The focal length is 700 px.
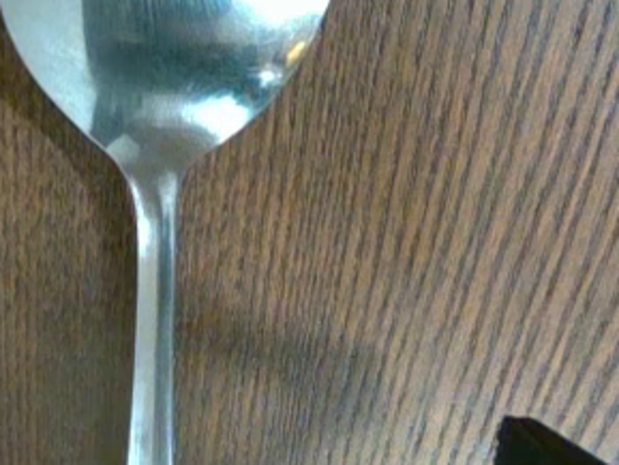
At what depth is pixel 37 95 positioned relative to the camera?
94 mm

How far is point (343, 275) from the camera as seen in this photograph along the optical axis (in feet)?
0.359

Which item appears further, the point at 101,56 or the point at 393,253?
the point at 393,253

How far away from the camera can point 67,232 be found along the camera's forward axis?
10.4cm

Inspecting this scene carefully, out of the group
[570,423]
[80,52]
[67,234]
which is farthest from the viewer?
[570,423]

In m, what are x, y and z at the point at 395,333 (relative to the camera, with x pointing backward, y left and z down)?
(-0.115, -0.013, 0.016)

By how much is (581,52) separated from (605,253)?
3.1cm

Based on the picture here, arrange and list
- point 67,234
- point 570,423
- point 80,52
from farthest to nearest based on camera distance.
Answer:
1. point 570,423
2. point 67,234
3. point 80,52

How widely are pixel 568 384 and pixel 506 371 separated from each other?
0.011 metres

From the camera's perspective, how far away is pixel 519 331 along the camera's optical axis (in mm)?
116

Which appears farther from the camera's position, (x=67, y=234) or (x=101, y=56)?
(x=67, y=234)

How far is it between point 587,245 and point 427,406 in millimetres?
37

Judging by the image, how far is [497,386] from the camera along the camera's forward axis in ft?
0.397

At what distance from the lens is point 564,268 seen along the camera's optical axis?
0.365 feet

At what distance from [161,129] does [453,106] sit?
0.040 m

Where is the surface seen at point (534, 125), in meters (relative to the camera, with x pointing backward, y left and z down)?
(-0.100, -0.031, -0.015)

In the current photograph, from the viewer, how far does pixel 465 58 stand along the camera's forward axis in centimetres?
9.5

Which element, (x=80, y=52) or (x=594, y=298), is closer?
(x=80, y=52)

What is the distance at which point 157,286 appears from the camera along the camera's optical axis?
0.103 m

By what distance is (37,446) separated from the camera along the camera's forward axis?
0.122 meters

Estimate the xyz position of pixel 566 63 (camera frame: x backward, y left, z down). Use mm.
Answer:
(-97, -34, -23)

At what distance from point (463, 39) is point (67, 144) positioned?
0.057 meters
